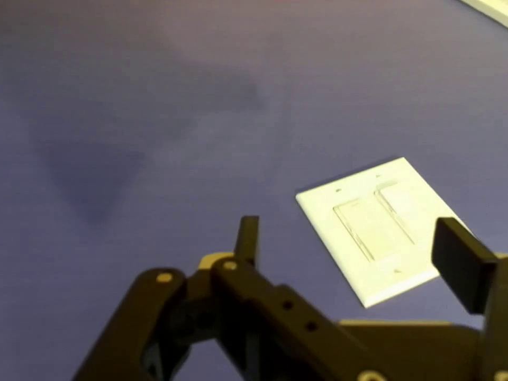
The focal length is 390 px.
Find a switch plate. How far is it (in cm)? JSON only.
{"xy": [380, 225], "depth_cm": 35.1}
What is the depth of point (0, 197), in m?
0.36
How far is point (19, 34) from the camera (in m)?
0.54
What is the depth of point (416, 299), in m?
0.31
